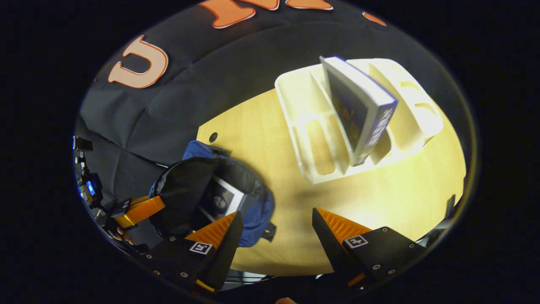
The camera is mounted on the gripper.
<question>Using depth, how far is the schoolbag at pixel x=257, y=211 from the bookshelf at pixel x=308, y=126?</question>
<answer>Just about 0.288m.</answer>
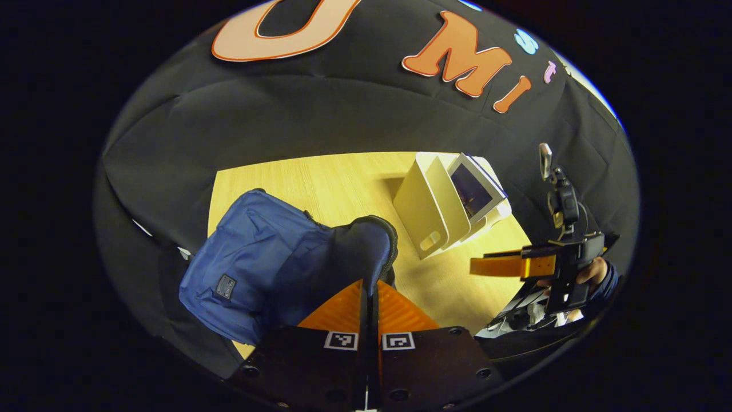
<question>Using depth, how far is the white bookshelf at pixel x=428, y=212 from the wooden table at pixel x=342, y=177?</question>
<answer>Just about 0.301m.</answer>
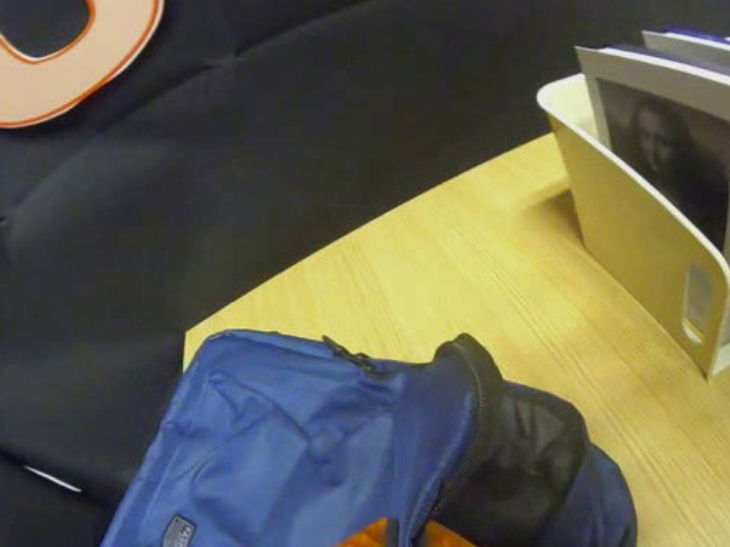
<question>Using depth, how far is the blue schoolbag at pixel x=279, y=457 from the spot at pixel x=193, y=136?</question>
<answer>Just about 0.406m.</answer>
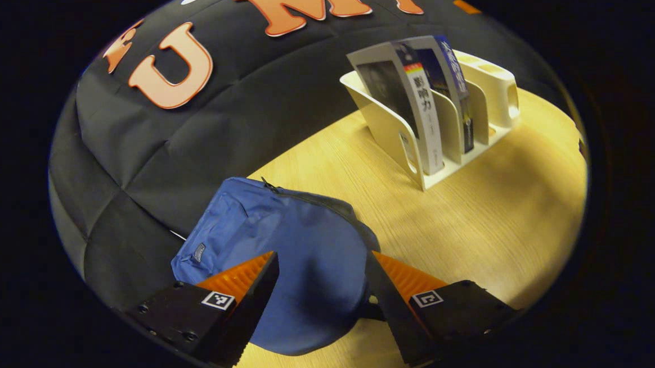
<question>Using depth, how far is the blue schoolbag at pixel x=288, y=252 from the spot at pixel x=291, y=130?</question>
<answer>Just about 0.493m.</answer>
